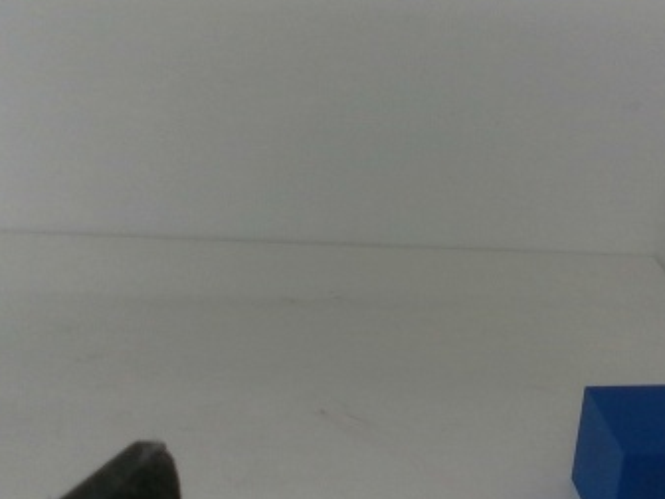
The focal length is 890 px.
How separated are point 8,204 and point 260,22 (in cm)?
23.1

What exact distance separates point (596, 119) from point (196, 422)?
0.35m

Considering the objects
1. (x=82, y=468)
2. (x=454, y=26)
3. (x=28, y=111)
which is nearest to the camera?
(x=82, y=468)

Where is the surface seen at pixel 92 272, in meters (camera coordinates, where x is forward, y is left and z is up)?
(0.621, 0.161, -0.015)

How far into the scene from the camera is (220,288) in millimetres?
603

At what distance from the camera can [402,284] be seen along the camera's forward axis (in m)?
0.61

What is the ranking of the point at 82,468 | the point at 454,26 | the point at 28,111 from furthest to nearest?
the point at 28,111, the point at 454,26, the point at 82,468

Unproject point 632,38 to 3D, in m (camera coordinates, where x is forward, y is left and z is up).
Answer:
(0.598, -0.204, 0.144)

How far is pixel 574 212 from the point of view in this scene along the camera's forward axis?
0.65 metres

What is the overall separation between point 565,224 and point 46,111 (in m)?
0.38

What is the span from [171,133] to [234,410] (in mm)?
254

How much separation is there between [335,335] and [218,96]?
20.0 cm

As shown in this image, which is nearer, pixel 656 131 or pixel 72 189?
pixel 656 131

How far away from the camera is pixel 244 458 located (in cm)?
42.8

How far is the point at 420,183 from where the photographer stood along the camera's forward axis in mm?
649

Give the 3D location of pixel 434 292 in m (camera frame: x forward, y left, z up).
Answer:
(0.602, -0.069, -0.029)

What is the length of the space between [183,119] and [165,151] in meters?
0.03

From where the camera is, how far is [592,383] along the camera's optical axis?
1.621 feet

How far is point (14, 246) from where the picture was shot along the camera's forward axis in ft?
2.15

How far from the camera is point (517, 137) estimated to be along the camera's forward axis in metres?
0.63

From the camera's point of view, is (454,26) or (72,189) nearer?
(454,26)

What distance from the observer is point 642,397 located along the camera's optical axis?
381 mm

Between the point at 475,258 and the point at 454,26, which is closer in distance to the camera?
the point at 454,26
